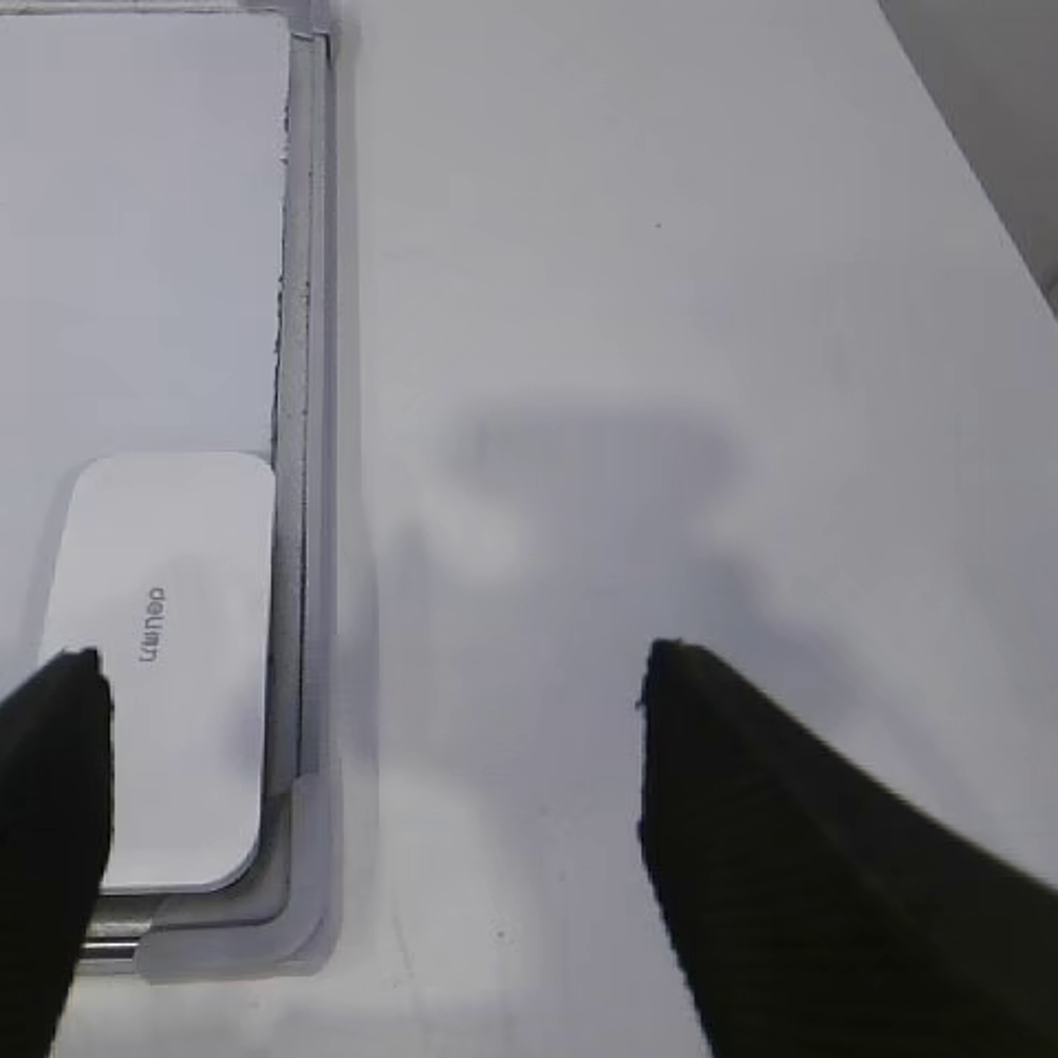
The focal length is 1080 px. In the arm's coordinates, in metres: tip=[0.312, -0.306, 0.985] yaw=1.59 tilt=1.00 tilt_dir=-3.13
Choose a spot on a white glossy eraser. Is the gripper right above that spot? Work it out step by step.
White glossy eraser: at (162, 585)
Going straight down, the gripper lands at: (345, 987)
Gap right in the picture ≈ -0.053 m
Gap up in the picture ≈ 0.100 m
Picture right, in the arm's axes = (cos(yaw), sin(yaw)) = (cos(1.59), sin(1.59)) = (-0.019, 1.000)
Picture up, in the arm's axes = (-sin(yaw), cos(yaw)) = (-1.000, -0.019)
Move = gap right * picture right + gap up * picture up = -0.053 * (-0.019, 1.000) + 0.100 * (-1.000, -0.019) = (-0.099, -0.055) m
Goal = tip + move = (0.312, -0.306) + (-0.099, -0.055) = (0.213, -0.361) m
Distance to move = sqrt((-0.099)^2 + (-0.055)^2) = 0.113 m
Lined up (within 0.02 m)? 0.113 >= 0.02, so no
